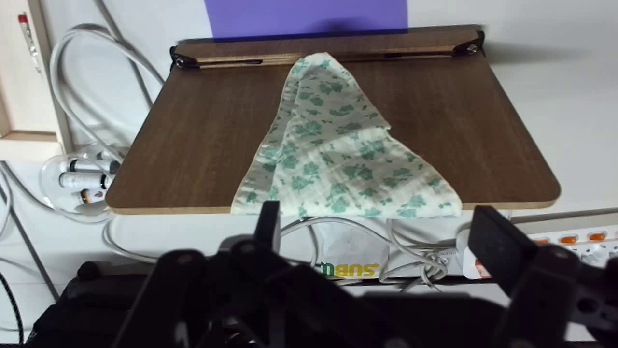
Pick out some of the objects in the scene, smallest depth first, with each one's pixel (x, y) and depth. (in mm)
- green floral cloth: [326, 150], 310 mm
- light wooden tray: [440, 96], 388 mm
- red and white pen: [22, 20], 467 mm
- white cable: [112, 27], 475 mm
- small white bottle: [97, 181], 514 mm
- clear plastic container: [76, 185], 520 mm
- small white bottle: [75, 165], 529 mm
- small white bottle: [86, 196], 535 mm
- white power strip: [594, 239], 584 mm
- white cable: [384, 277], 608 mm
- white cable: [4, 218], 622 mm
- white cable: [107, 239], 637 mm

